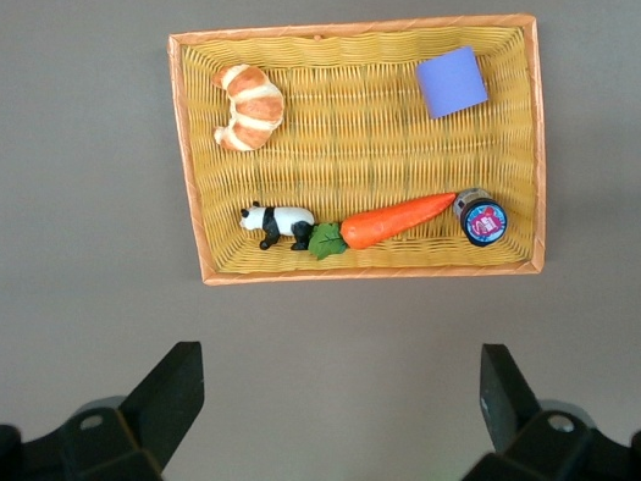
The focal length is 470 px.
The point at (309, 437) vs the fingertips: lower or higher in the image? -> lower
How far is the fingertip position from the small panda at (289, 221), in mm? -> 410
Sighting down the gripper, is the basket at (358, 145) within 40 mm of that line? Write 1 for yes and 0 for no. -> 0
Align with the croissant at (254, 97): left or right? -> left
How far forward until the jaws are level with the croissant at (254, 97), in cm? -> 37.4
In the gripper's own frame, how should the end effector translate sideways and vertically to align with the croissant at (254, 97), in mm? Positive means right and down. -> (-120, -137)
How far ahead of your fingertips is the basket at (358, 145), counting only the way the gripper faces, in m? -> 0.422
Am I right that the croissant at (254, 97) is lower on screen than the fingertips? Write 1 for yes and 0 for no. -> 0
